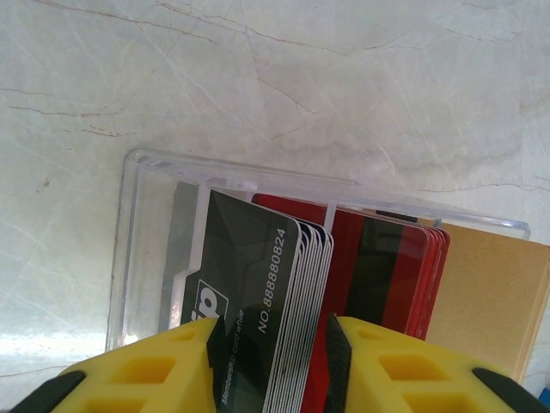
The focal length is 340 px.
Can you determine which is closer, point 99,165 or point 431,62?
point 99,165

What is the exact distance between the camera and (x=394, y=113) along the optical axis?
153mm

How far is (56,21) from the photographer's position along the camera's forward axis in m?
0.100

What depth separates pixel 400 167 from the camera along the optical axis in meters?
0.161

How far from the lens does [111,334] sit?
0.408 feet

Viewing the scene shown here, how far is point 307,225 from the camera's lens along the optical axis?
7.7cm

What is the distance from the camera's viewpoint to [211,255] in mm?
96

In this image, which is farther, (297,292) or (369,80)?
(369,80)

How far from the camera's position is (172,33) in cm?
11.2

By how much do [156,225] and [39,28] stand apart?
0.069m

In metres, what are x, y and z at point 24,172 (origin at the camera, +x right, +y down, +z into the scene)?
(-0.077, -0.011, 0.104)

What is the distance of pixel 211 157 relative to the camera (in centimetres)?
12.6

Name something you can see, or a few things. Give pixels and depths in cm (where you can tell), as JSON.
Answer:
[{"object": "dark credit cards", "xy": [258, 284], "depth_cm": 8.3}, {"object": "clear tray", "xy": [137, 249]}]

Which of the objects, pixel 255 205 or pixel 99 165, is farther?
pixel 99 165

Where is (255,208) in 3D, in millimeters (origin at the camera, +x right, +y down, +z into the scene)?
(-4, 0, 84)

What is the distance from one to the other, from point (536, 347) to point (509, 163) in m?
0.150

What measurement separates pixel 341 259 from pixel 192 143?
2.62 inches

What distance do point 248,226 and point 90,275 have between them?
0.069 metres
